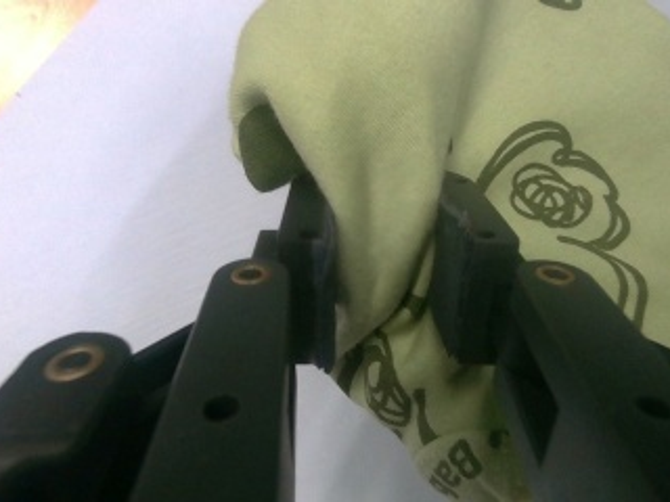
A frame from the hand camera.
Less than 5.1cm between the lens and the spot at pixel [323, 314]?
No

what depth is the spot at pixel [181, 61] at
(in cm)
That's 22.3cm.

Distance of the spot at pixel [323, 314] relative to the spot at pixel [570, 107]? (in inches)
Straight line: 3.0in.

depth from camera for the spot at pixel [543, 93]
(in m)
About 0.107m.

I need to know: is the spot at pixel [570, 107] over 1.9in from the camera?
Yes

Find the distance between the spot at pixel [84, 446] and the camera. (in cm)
Depth: 5.3cm.

